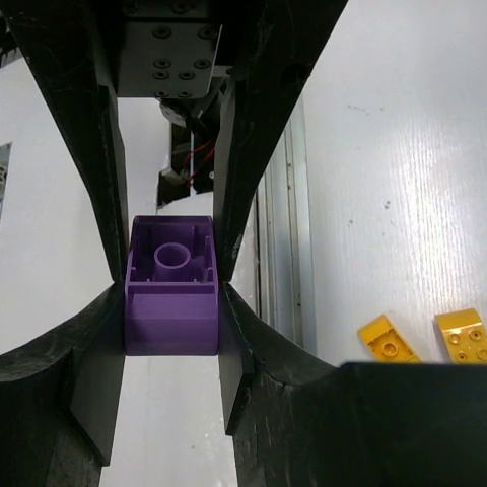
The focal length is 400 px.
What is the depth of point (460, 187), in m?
0.400
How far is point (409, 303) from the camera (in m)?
0.396
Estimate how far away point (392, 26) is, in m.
0.478
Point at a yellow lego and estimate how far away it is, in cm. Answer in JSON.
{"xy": [467, 340], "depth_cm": 33.5}
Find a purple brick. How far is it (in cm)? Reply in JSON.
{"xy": [171, 278], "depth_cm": 14.4}
